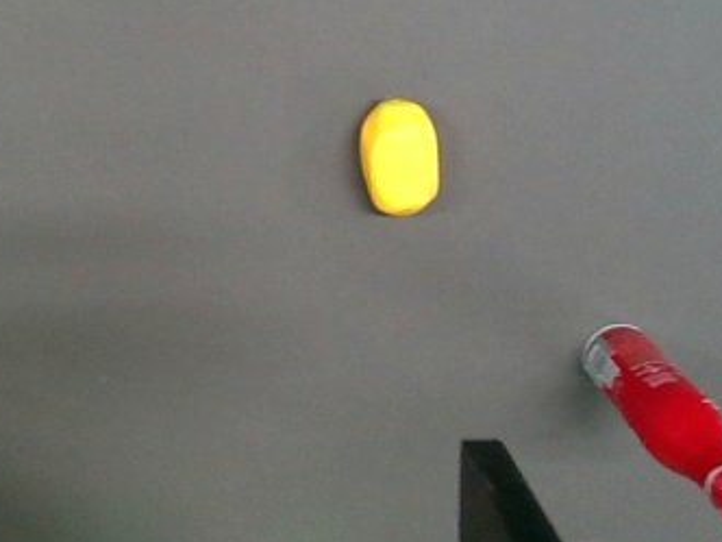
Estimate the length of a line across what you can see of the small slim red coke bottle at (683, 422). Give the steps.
Physical size ≈ 5.1 cm
Endpoints: (651, 454), (709, 398)
Apparent size = √((709 - 651)² + (454 - 398)²) = 81 px
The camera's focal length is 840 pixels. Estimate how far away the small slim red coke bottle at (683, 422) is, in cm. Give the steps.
Distance from the camera = focal length · physical size / apparent size = 840 · 5.1 / 81 = 52.9 cm
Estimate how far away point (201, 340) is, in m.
0.63
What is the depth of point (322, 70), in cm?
58.0
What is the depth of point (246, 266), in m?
0.61
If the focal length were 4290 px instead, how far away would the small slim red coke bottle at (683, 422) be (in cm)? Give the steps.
Distance from the camera = focal length · physical size / apparent size = 4290 · 5.1 / 81 = 270.1 cm
